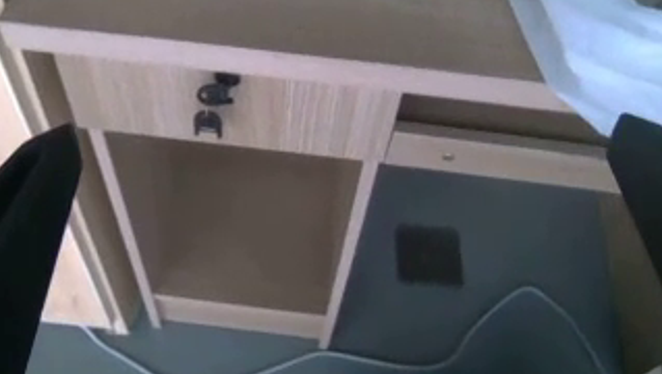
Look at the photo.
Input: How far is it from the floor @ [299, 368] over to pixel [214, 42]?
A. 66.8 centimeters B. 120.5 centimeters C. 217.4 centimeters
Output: A
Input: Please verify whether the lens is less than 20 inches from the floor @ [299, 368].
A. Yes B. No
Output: B
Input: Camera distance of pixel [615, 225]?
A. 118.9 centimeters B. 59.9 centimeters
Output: A
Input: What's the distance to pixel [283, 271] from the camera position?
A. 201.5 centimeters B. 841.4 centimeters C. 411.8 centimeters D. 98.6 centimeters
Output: D
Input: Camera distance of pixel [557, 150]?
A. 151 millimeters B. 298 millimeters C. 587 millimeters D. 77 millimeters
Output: C
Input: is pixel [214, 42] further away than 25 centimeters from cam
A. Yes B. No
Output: A
